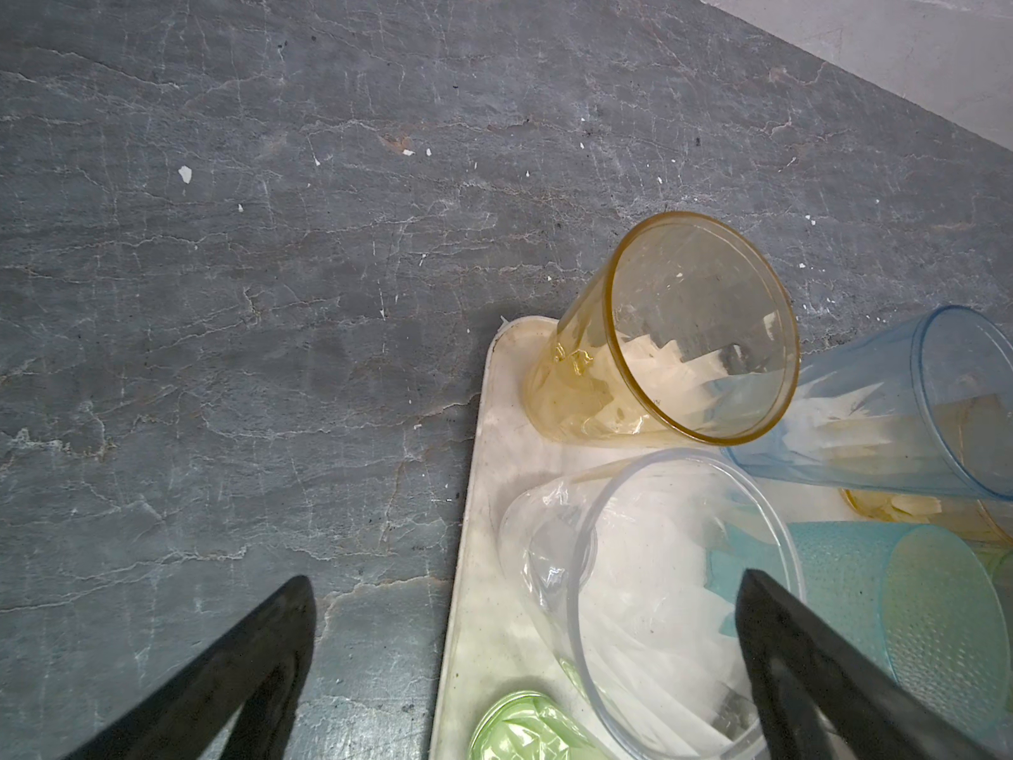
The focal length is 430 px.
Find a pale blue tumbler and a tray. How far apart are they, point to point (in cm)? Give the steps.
Pale blue tumbler: pixel (915, 413), depth ≈ 18.4 cm
Tray: pixel (497, 653), depth ≈ 23.4 cm
Difference in the image plane ≈ 22.5 cm
Depth difference = 23.4 - 18.4 = 5.0 cm
Straight-line distance = √(difference in the image plane² + depth difference²) = √(22.5² + 5.0²) = 23.0 cm
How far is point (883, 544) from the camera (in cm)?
19.1
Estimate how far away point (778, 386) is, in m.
0.160
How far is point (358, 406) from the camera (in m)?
0.246
